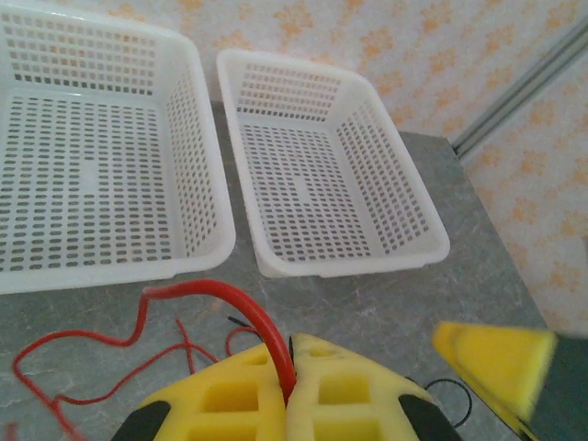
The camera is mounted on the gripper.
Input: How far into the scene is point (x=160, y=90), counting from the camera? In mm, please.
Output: 518 mm
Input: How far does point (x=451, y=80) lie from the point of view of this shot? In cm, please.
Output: 66.4 cm
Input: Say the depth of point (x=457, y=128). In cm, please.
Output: 78.9 cm
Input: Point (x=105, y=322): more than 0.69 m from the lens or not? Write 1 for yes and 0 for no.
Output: 0
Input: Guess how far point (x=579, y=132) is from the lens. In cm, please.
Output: 62.9 cm
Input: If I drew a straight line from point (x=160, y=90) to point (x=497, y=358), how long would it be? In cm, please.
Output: 52.2 cm
